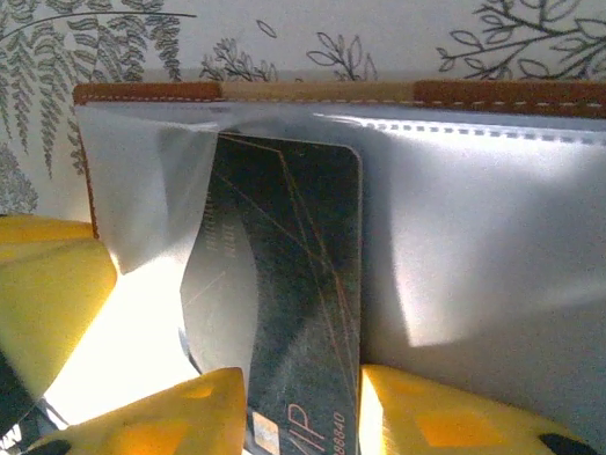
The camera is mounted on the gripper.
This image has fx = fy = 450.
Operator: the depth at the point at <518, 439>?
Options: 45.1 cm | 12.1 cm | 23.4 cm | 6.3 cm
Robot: 6.3 cm
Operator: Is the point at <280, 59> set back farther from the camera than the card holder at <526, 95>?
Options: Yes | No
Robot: Yes
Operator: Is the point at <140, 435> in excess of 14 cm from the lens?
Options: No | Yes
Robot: No
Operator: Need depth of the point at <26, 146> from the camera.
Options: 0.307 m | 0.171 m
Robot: 0.171 m
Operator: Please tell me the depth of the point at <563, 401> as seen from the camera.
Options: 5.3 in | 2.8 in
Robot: 2.8 in
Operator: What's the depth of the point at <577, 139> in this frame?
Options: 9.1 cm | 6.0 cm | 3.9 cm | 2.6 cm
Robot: 6.0 cm
